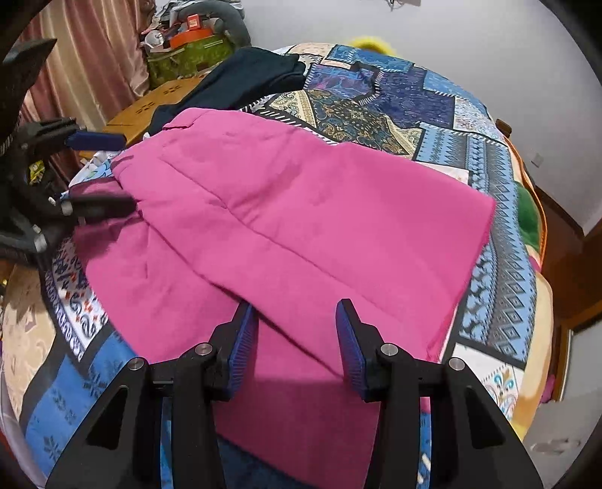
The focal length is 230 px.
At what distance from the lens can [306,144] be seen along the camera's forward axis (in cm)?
18.7

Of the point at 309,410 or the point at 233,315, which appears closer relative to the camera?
the point at 309,410

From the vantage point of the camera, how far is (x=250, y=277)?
117mm

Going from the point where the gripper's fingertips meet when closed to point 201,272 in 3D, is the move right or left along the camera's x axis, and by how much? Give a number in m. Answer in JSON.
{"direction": "left", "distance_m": 0.049}

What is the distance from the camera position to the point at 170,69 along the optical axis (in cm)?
108.3

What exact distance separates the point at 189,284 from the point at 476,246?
0.198 meters

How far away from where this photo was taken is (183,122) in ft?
0.634

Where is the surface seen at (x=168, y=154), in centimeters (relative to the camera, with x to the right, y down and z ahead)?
(-10.8, -8.2, 16.8)

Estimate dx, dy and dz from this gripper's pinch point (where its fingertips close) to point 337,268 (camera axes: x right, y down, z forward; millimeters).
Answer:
(25, -25, 5)

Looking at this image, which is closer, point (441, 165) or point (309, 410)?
point (309, 410)

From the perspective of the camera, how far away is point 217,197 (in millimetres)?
147

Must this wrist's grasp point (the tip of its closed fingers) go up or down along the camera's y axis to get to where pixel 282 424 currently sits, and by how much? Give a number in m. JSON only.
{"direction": "down", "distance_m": 0.042}

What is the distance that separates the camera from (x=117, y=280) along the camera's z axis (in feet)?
0.328

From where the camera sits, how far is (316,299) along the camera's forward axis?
0.386ft

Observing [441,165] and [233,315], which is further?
[441,165]

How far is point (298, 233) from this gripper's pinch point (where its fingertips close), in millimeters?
49

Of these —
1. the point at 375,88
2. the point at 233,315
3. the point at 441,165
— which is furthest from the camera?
the point at 375,88

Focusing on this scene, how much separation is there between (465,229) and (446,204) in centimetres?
2.5

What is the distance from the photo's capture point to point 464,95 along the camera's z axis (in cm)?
37.4

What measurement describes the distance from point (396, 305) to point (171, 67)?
184.0cm

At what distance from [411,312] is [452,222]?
7.9cm

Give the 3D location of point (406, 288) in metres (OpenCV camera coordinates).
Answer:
(0.072, 0.025, 0.133)

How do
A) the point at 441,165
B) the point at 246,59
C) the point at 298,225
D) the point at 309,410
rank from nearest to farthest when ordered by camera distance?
the point at 309,410 → the point at 298,225 → the point at 441,165 → the point at 246,59

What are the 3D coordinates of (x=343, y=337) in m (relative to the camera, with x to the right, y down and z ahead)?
(0.023, 0.040, 0.098)

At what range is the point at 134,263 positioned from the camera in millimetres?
111

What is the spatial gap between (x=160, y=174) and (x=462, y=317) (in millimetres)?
256

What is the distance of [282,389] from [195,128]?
8.64 inches
